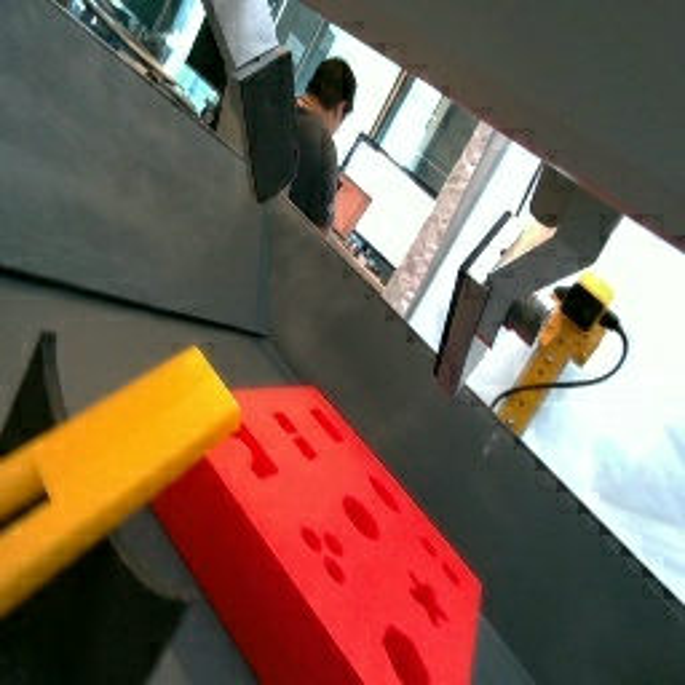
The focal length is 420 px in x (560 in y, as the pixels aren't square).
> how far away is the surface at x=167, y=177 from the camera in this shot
About 49.2 cm from the camera.
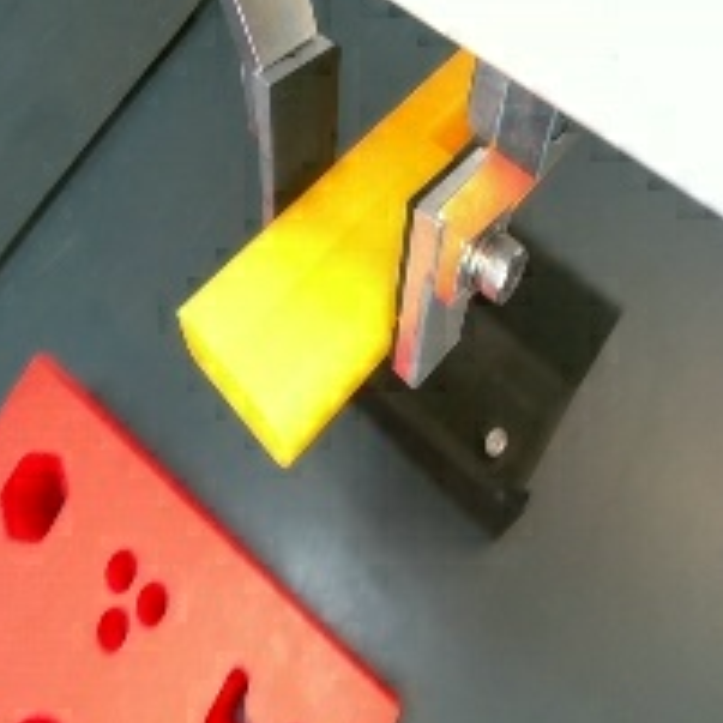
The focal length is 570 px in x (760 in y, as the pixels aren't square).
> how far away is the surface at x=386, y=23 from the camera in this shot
About 39.9 cm from the camera.
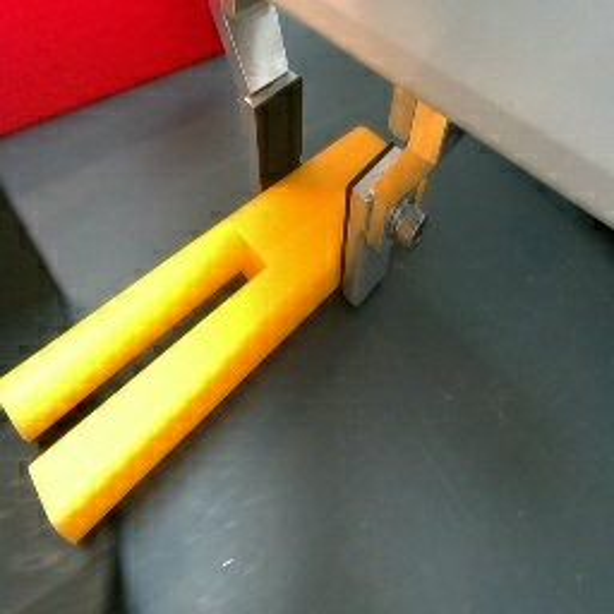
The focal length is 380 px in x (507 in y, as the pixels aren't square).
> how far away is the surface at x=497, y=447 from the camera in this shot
About 11.9 cm from the camera.
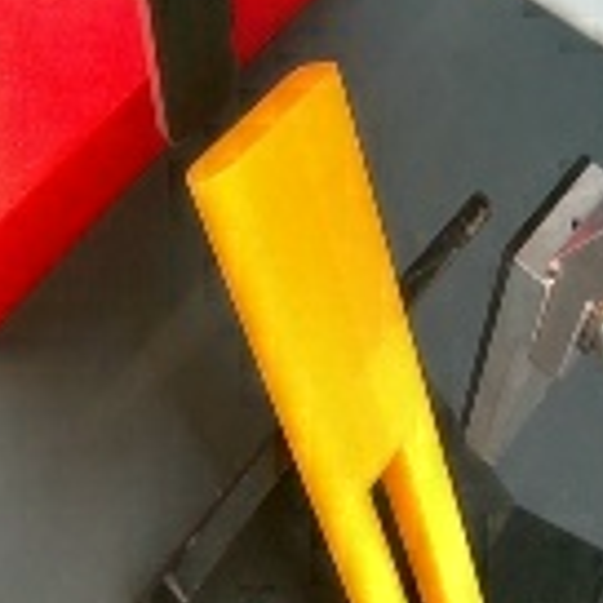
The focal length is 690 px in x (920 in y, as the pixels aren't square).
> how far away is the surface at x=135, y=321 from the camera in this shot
About 23.4 cm from the camera.
